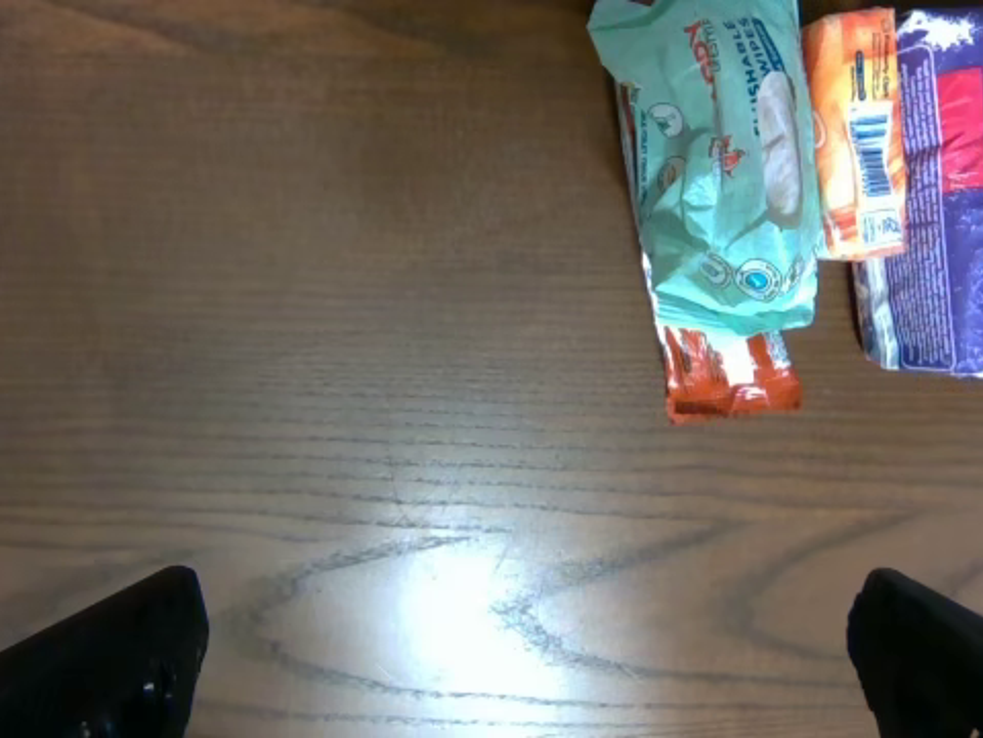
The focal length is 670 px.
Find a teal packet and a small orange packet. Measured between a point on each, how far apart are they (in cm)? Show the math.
Teal packet: at (699, 54), depth ≈ 17.9 cm
Small orange packet: at (850, 39), depth ≈ 19.4 cm
Difference across the image ≈ 5.0 cm
Depth difference = 19.4 - 17.9 = 1.5 cm
Distance = √(difference across the image² + depth difference²) = √(5.0² + 1.5²) = 5.2 cm
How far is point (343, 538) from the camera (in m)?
0.263
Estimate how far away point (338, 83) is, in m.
0.230
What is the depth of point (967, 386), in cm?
28.3
